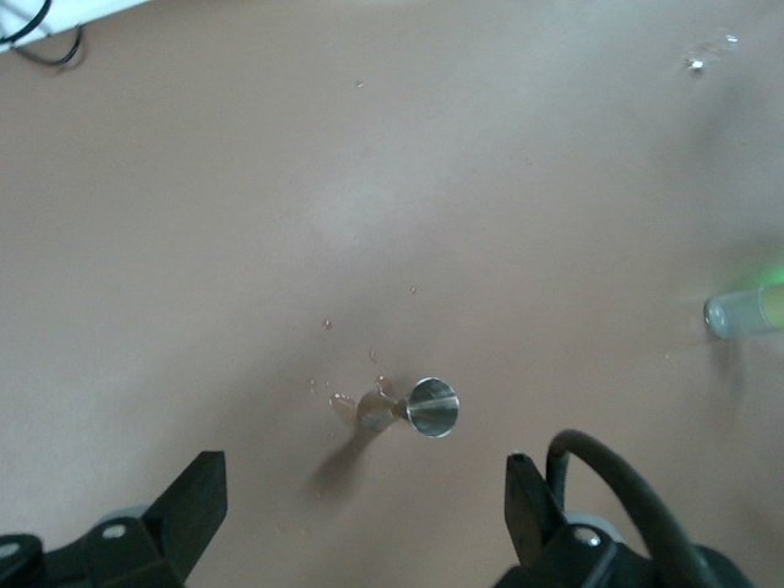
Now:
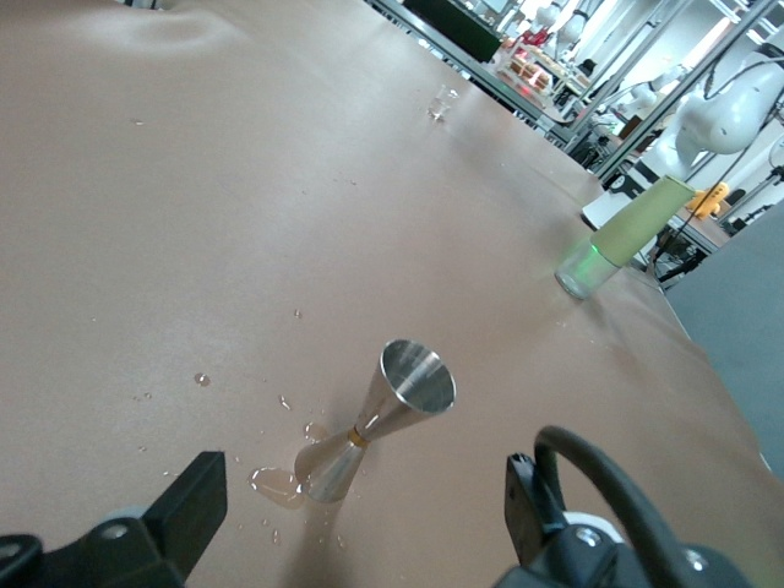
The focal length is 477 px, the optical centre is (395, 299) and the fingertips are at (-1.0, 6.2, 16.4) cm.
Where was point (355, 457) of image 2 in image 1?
[393, 418]
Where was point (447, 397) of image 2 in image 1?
[446, 430]
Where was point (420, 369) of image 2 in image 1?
[440, 403]
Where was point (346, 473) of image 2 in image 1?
[387, 421]
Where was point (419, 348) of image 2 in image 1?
[445, 387]
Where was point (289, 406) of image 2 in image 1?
[374, 360]
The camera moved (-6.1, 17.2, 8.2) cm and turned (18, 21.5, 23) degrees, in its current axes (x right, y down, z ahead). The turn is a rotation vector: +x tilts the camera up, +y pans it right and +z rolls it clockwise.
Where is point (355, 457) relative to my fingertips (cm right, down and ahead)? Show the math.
In image 1: (393, 418)
Lens distortion: small
Corrected for the turn = (393, 418) rotated by (-18, -21.5, -23) degrees = (288, 637)
Parallax in y = 637 − 457 = 180 px
Pixels from centre = 637 − 299 = 338 px
Depth = (focal length × move down − pixels from centre × move ahead) ÷ parallax = (477 × 17.2 − 338 × 8.2) ÷ 180 = (8204.4 − 2771.6) ÷ 180 = 5432.8 ÷ 180 = 30.2 cm
Right of the camera = (x − centre x) × depth ÷ focal length = (355 − 395) × 30.2 ÷ 477 = -2.5 cm
Down from the camera = (y − centre y) × depth ÷ focal length = (457 − 299) × 30.2 ÷ 477 = 10.0 cm
Offset = (right, down, depth) − fingertips = (-2.5, 10.0, 30.2) − (-1.0, 6.2, 16.4) = (-1.5, 3.8, 13.8) cm
Between the fingers? no
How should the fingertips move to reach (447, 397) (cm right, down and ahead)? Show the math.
In image 1: (446, 430)
Lens distortion: small
Corrected for the turn = (446, 430) rotated by (-18, -21.5, -23) degrees = (351, 614)
Parallax in y = 614 − 397 = 217 px
Pixels from centre = 614 − 299 = 315 px
Depth = (focal length × move down − pixels from centre × move ahead) ÷ parallax = (477 × 17.2 − 315 × 8.2) ÷ 217 = (8204.4 − 2583) ÷ 217 = 5621.4 ÷ 217 = 25.9 cm
Right of the camera = (x − centre x) × depth ÷ focal length = (447 − 395) × 25.9 ÷ 477 = 2.8 cm
Down from the camera = (y − centre y) × depth ÷ focal length = (397 − 299) × 25.9 ÷ 477 = 5.3 cm
Offset = (right, down, depth) − fingertips = (2.8, 5.3, 25.9) − (-1.0, 6.2, 16.4) = (3.8, -0.9, 9.5) cm
Between the fingers? no
